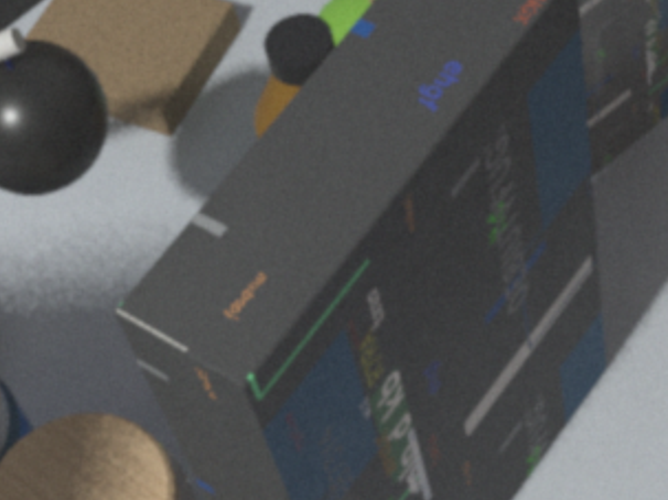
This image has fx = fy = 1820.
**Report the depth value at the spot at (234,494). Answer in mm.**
About 672 millimeters

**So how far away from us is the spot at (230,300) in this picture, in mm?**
About 584 millimeters

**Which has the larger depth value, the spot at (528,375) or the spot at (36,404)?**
The spot at (36,404)

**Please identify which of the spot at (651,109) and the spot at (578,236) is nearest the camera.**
The spot at (578,236)

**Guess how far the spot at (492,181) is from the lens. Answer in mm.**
About 657 millimeters

